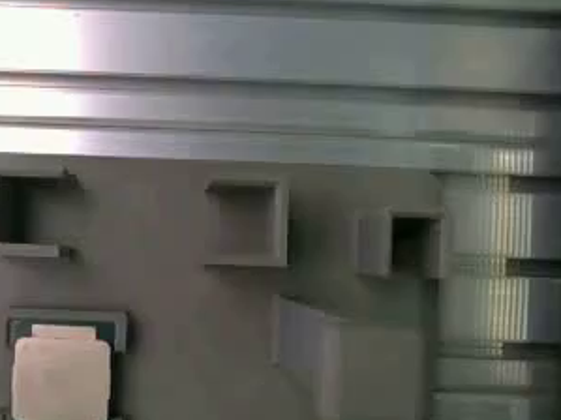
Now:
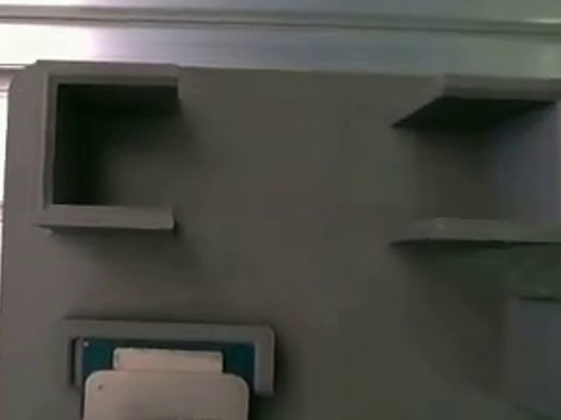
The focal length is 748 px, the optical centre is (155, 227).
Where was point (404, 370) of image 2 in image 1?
[210, 339]
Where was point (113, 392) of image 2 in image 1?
[31, 351]
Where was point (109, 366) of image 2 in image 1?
[29, 335]
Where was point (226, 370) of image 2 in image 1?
[97, 337]
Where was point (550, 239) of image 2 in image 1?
[268, 263]
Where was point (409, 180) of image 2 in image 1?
[215, 225]
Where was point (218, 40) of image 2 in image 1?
[102, 137]
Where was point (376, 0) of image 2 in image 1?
[200, 113]
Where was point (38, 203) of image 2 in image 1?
out of view
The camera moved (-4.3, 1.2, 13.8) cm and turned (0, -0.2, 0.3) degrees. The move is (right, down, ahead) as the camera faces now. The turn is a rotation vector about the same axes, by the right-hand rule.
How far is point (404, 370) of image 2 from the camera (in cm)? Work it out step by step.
Match in image 1: (210, 339)
Lens distortion: small
With the camera's turn undone = (210, 339) rotated by (0, 0.2, -0.3) degrees = (213, 339)
Shift in x = 213 − 404 = -191 px
Pixels from centre = 213 − 155 = 58 px
Depth = (focal length × move right − pixels from centre × move ahead) ÷ shift = (748 × (-4.3) − 58 × 13.8) ÷ (-191) = (-3216.4 − 800.4) ÷ (-191) = -4016.8 ÷ (-191) = 21.0 cm
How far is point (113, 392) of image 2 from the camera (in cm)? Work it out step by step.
Match in image 1: (31, 351)
Lens distortion: small
With the camera's turn undone = (31, 351) rotated by (0, 0.2, -0.3) degrees = (34, 352)
Shift in x = 34 − 113 = -79 px
Pixels from centre = 34 − 155 = -121 px
Depth = (focal length × move right − pixels from centre × move ahead) ÷ shift = (748 × (-4.3) − (-121) × 13.8) ÷ (-79) = (-3216.4 − (-1669.8)) ÷ (-79) = -1546.6 ÷ (-79) = 19.6 cm
